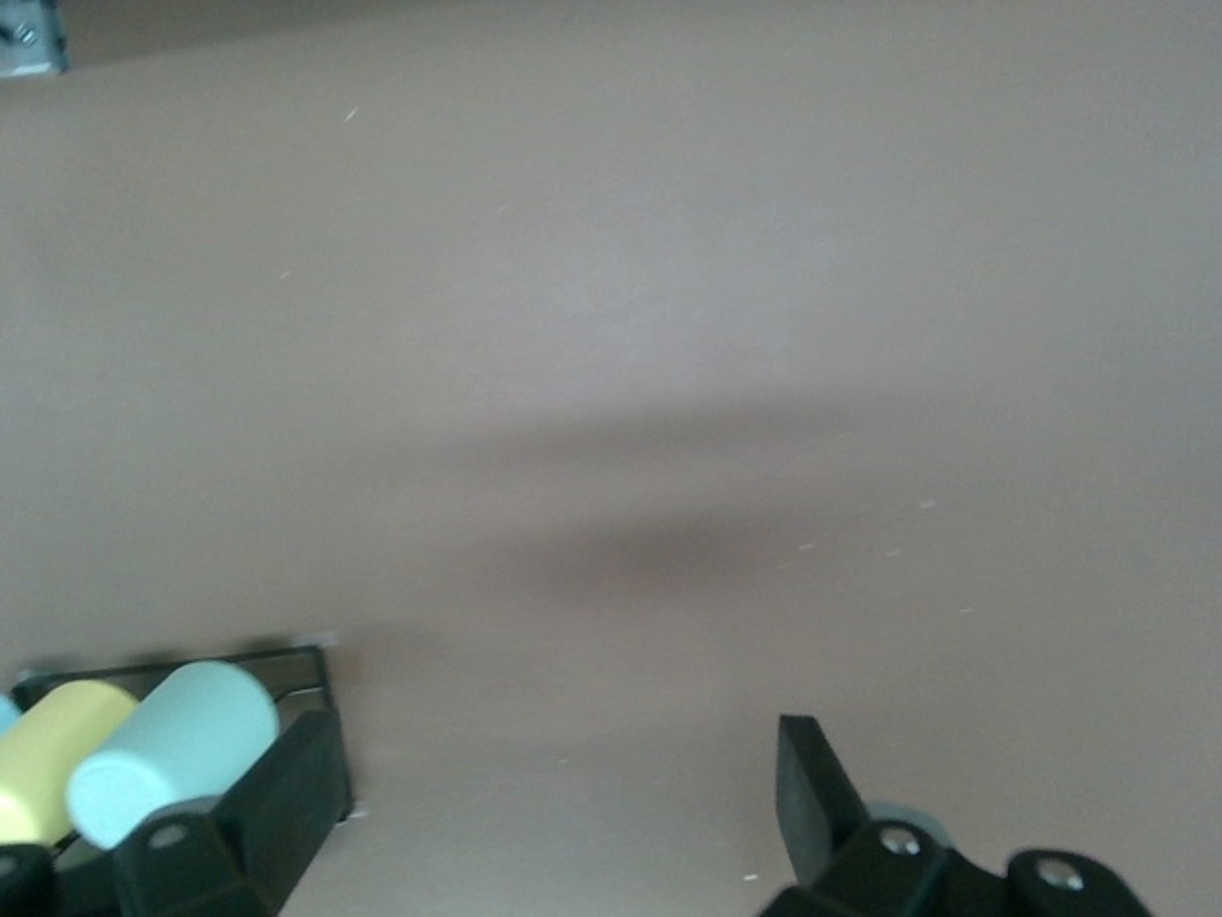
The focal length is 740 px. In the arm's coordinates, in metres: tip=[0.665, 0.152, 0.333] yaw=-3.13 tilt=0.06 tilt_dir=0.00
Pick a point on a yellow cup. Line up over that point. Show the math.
Yellow cup: at (62, 730)
Going straight down, the gripper lands at: (625, 492)
Offset right in the image ≈ -0.312 m
Offset up in the image ≈ -0.115 m
Image right, in the arm's axes = (cos(yaw), sin(yaw)) = (cos(-3.13), sin(-3.13)) = (-1.000, -0.012)
Image up, in the arm's axes = (-sin(yaw), cos(yaw)) = (0.012, -1.000)
Move = offset right · image right + offset up · image up = -0.312 · (-1.000, -0.012) + (-0.115) · (0.012, -1.000) = (0.311, 0.119) m
New position = tip + move = (0.665, 0.152) + (0.311, 0.119) = (0.976, 0.271) m
Distance to move = √(0.311² + 0.119²) = 0.333 m
Lined up before moving (within 0.02 m)? 0.333 ≥ 0.02, so no
